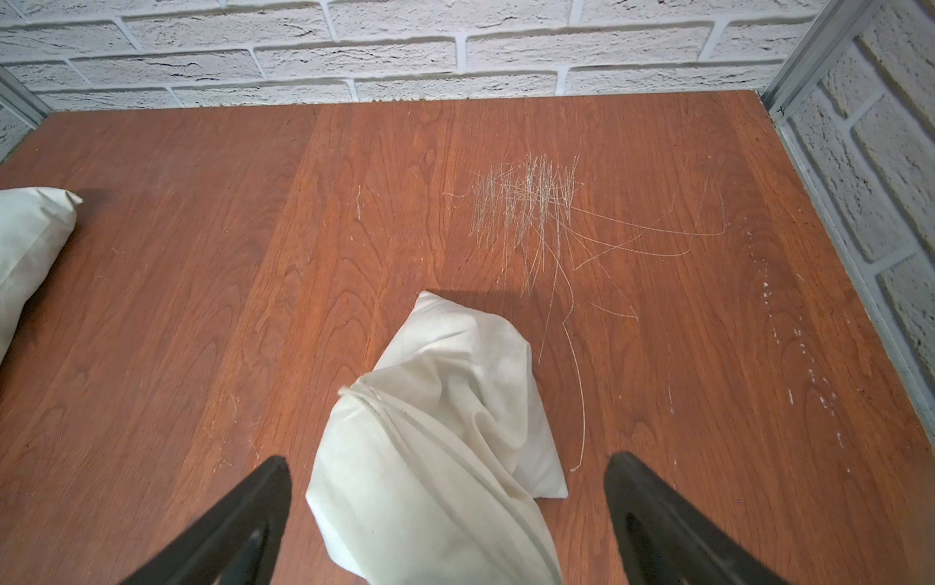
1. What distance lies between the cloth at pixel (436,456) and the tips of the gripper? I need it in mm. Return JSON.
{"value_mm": 91}
